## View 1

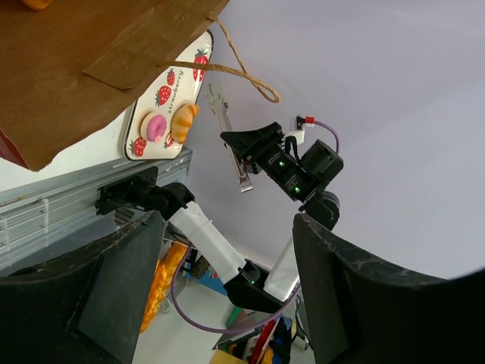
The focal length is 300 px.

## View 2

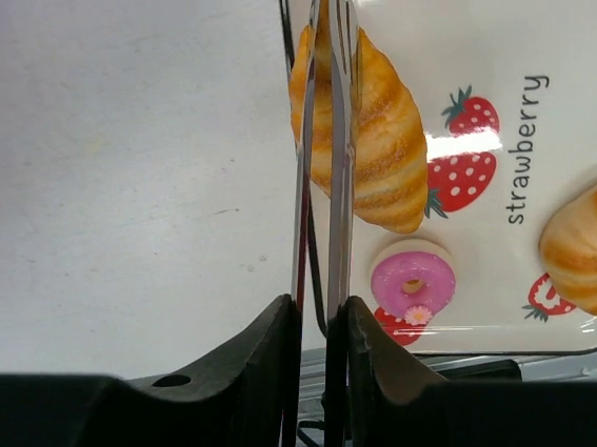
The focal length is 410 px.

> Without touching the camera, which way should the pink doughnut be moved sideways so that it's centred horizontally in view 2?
left
